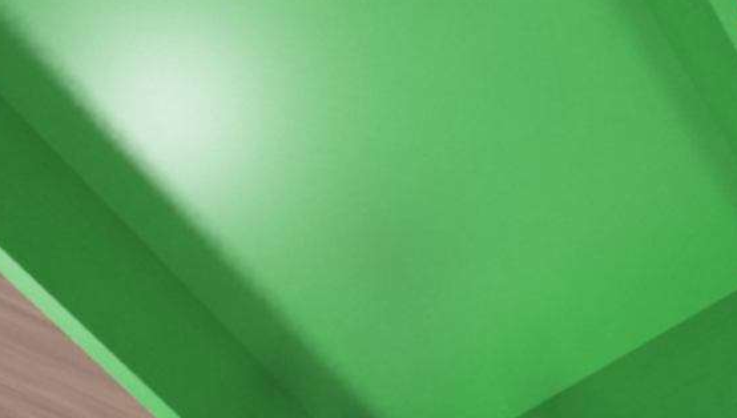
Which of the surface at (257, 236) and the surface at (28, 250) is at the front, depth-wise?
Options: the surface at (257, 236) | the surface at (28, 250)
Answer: the surface at (28, 250)
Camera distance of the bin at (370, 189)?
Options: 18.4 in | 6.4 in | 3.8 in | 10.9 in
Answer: 10.9 in
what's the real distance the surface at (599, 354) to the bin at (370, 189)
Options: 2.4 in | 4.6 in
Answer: 4.6 in
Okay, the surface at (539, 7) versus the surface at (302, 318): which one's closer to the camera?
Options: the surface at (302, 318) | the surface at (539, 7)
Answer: the surface at (539, 7)
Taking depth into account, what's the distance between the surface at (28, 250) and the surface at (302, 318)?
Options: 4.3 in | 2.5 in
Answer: 4.3 in
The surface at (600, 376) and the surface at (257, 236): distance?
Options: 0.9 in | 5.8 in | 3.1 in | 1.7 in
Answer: 5.8 in
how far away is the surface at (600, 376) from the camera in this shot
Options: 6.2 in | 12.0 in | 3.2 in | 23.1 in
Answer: 12.0 in
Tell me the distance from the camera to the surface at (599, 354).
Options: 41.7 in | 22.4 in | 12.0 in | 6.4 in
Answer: 12.0 in
